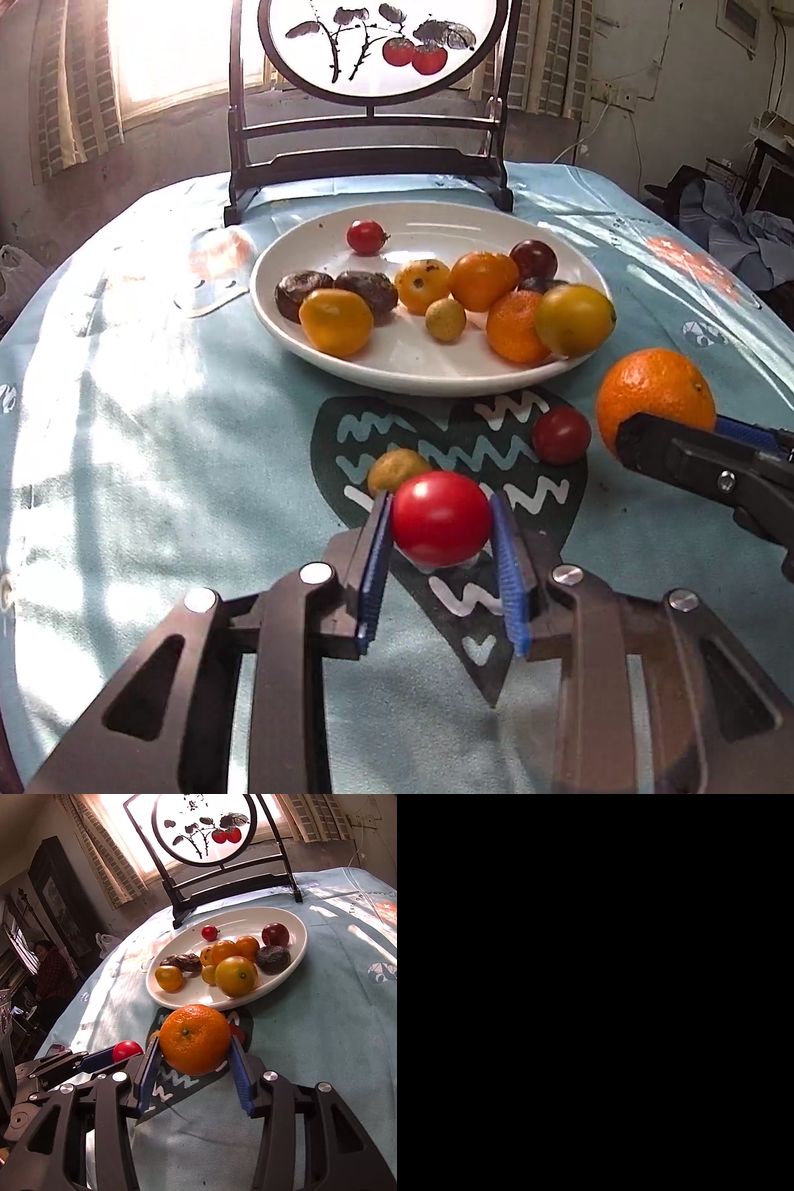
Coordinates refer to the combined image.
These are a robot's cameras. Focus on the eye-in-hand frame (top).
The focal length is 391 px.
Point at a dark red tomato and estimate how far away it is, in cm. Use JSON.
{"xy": [561, 436], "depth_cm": 18.3}
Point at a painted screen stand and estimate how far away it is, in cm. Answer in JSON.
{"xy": [371, 159], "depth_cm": 43.0}
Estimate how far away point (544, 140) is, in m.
0.959
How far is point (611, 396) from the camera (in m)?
0.121
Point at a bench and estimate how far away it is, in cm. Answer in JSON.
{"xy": [123, 444], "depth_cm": 16.9}
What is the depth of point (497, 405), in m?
0.215
